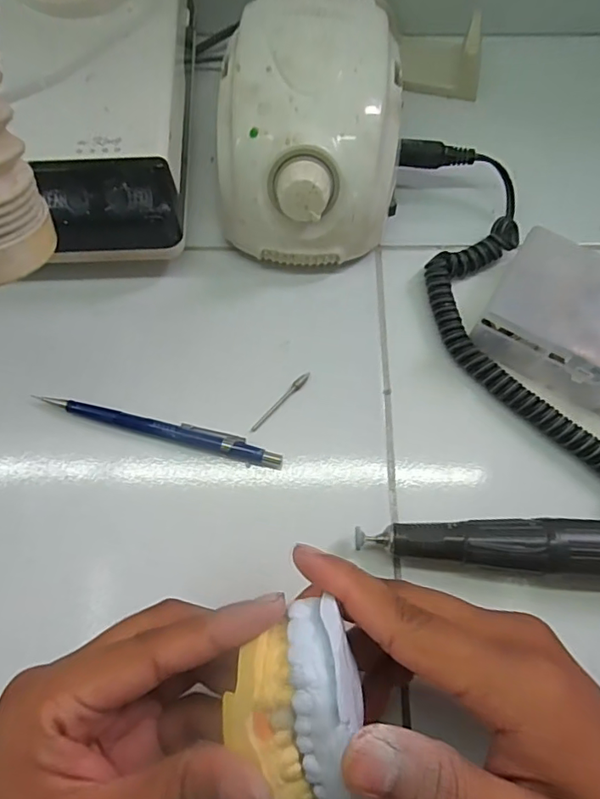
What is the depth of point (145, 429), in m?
0.275
